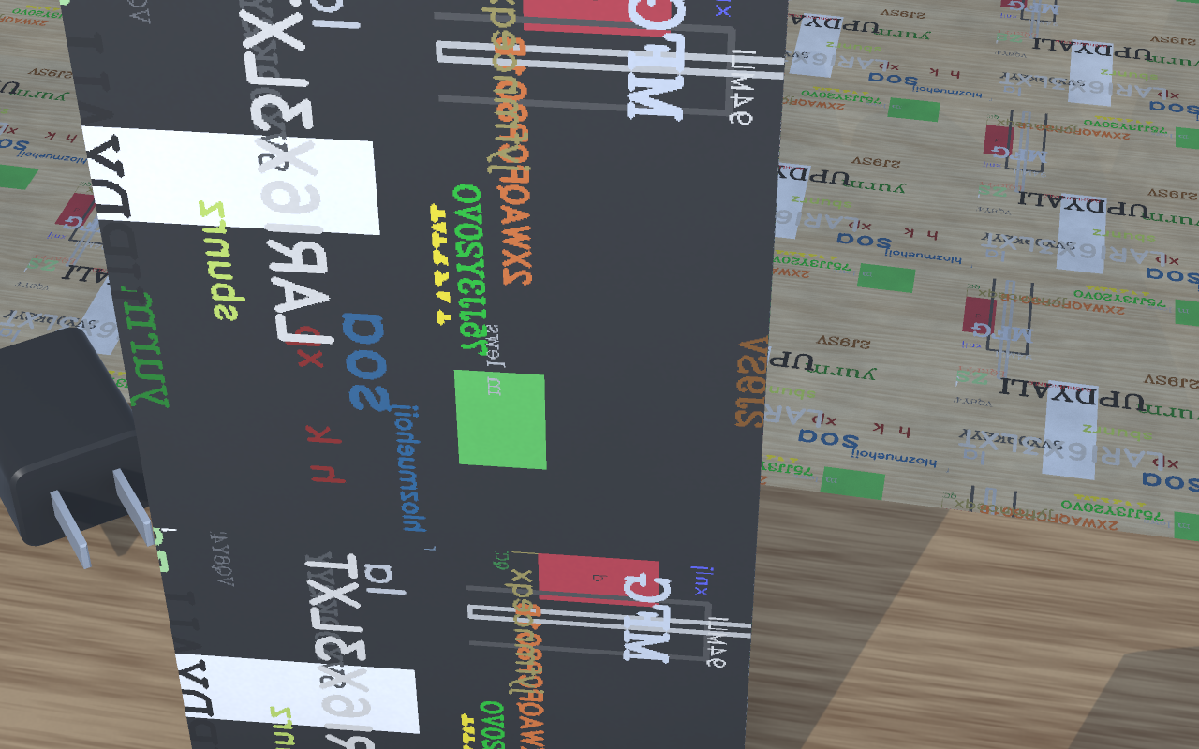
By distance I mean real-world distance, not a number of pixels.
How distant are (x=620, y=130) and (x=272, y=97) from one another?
4.6cm

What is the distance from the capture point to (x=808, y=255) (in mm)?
1849

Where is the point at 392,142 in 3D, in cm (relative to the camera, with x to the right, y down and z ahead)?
(-2.7, -3.1, 30.3)

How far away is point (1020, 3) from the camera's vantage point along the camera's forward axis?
2153 mm

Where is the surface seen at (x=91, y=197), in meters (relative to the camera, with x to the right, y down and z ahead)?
(-0.428, -0.149, 1.913)

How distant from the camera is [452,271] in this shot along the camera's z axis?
1.035 feet

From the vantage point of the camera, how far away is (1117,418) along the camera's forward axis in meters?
1.692

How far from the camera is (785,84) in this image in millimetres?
2045

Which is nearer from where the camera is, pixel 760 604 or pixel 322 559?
pixel 322 559

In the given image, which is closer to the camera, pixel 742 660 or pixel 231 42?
pixel 231 42

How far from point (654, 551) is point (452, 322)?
5.2cm

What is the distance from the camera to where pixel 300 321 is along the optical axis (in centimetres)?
32.4

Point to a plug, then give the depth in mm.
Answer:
(66,443), 440 mm

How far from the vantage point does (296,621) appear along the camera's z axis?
364 mm

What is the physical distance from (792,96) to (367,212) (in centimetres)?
174.6

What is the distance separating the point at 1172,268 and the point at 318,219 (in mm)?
1604

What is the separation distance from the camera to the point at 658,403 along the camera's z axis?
32.7 cm

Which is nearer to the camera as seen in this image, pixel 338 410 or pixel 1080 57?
pixel 338 410
